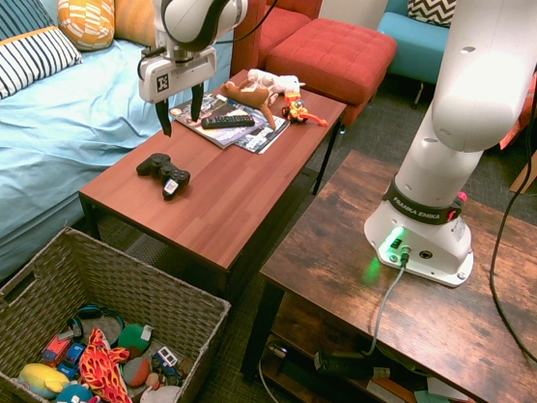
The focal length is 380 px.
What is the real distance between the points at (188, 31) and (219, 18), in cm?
5.3
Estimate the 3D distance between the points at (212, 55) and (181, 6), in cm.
25.4
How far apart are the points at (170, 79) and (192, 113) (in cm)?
14.4
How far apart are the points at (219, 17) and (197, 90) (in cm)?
26.6
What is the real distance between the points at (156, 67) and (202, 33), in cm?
16.3
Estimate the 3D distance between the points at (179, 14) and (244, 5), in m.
0.149
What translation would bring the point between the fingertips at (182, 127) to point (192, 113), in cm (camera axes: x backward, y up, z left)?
-1.3, 3.5, -2.4
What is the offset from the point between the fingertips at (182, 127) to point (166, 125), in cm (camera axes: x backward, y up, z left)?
5.2, -0.8, 2.8
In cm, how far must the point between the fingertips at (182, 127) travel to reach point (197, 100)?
6.9
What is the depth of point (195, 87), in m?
0.847
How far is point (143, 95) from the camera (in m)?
0.752
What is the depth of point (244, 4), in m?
0.663
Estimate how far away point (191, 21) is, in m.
0.579
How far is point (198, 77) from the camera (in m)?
0.824
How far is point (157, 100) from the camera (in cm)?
76.3
